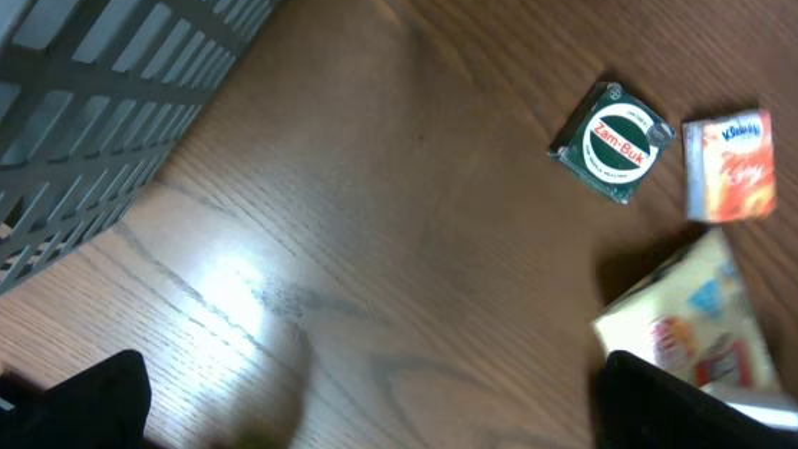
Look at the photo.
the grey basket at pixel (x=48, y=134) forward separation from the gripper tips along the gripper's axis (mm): 71
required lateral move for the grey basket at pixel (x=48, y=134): left
